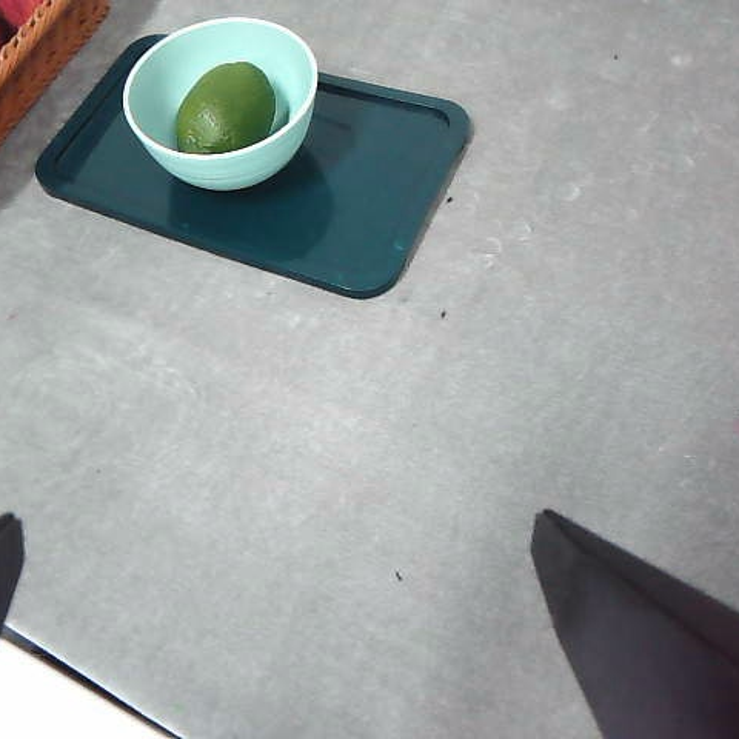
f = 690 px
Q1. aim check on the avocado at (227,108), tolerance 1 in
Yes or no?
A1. no

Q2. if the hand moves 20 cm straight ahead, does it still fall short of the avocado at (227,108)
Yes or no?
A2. yes

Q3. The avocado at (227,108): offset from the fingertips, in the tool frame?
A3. left 1.2 in, up 2.6 in, forward 13.1 in

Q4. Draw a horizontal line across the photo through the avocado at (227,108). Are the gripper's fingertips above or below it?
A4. below

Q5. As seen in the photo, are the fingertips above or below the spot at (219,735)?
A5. above

